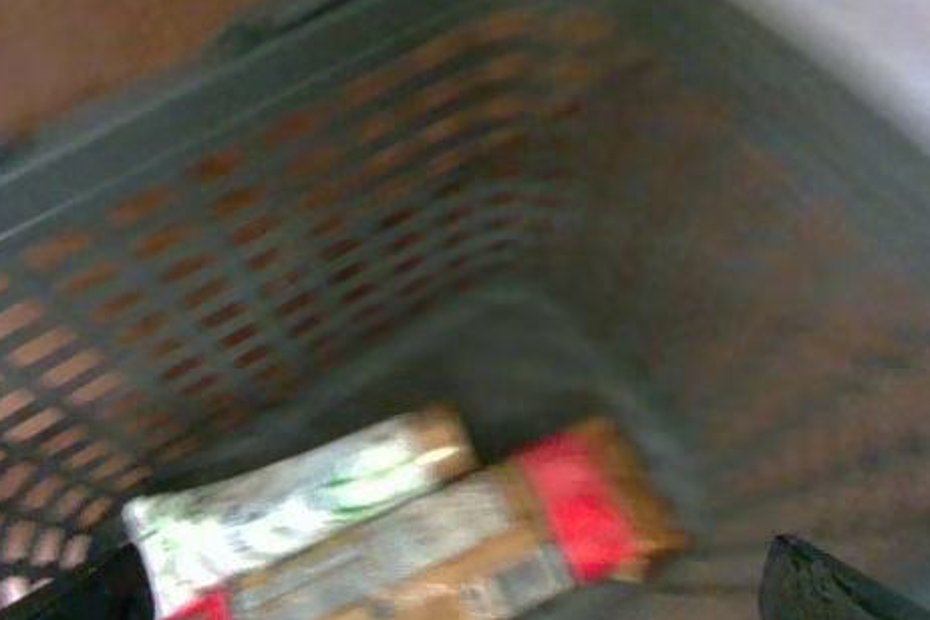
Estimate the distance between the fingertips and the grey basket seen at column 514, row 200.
0.348 m
